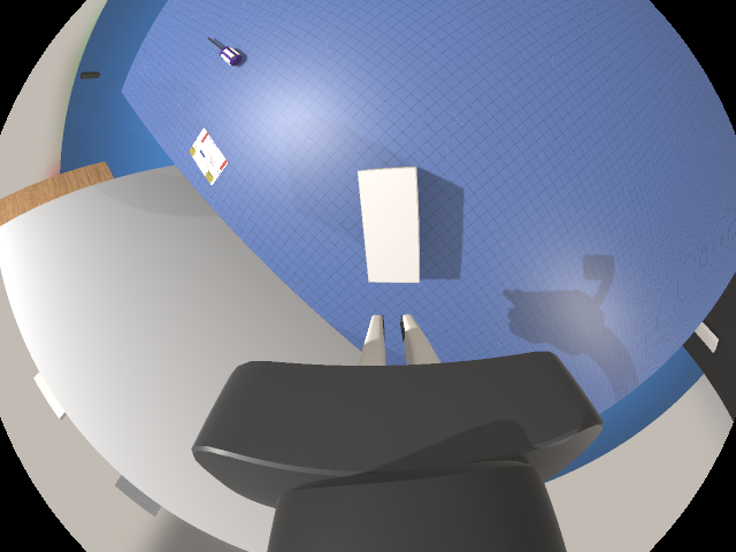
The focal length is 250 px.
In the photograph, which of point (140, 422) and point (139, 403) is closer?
point (140, 422)

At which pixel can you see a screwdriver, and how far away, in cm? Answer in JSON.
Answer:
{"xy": [229, 54], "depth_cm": 20.3}

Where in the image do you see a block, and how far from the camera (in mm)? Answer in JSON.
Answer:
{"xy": [390, 223], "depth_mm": 218}

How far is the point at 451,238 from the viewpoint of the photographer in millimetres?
294

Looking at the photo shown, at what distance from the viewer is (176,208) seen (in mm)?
607

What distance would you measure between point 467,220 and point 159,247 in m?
0.729

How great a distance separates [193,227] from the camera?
24.89 inches

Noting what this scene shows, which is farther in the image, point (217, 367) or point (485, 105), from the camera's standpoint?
point (217, 367)

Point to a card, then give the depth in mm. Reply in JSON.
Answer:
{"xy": [208, 156], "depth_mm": 300}

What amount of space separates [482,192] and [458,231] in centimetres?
5.8

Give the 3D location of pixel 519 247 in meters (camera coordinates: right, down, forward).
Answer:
(0.199, -0.037, 0.279)

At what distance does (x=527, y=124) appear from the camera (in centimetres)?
20.9

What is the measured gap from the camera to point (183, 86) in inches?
9.69

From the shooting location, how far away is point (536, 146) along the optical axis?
8.58 inches

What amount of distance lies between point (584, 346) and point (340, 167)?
0.514m

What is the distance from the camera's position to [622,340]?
0.293 meters

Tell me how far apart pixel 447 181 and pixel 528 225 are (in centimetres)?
12.1

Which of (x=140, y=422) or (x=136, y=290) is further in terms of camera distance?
(x=136, y=290)

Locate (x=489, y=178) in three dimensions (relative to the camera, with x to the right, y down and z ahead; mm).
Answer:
(144, -115, 251)

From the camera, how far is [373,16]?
0.589 ft
